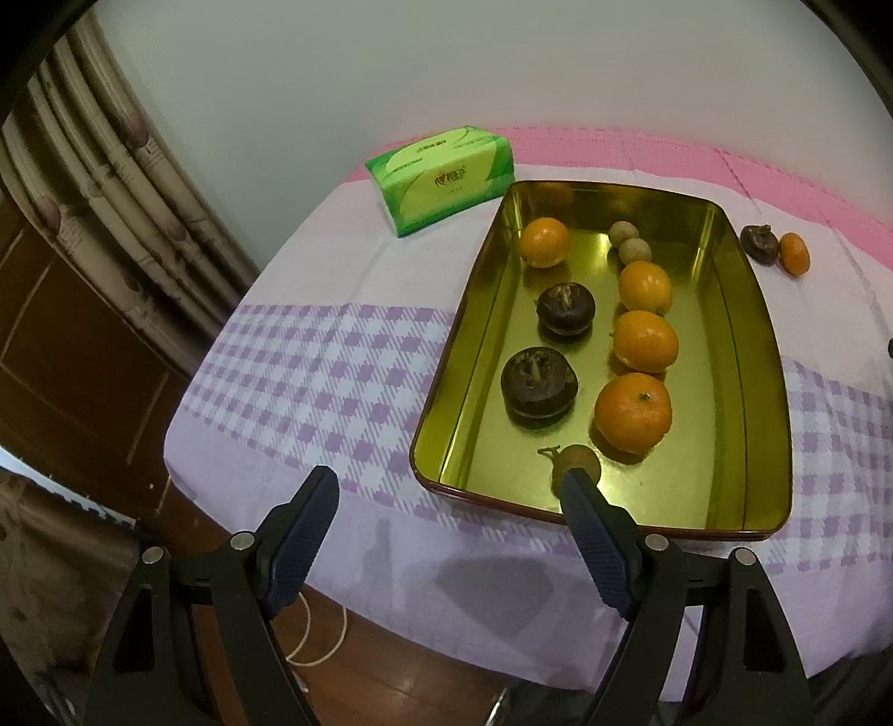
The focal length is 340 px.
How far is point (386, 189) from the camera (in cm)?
26.9
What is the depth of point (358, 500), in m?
0.188
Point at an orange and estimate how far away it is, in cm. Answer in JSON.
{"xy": [646, 344], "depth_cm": 16.0}
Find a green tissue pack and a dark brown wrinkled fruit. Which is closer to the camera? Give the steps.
Green tissue pack: pixel (441, 175), depth ≈ 27.4 cm
Dark brown wrinkled fruit: pixel (537, 381), depth ≈ 17.0 cm
Comparison: 17.0 < 27.4
Answer: dark brown wrinkled fruit
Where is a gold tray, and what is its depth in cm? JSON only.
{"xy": [718, 479], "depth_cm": 13.7}
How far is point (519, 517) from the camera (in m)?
0.162
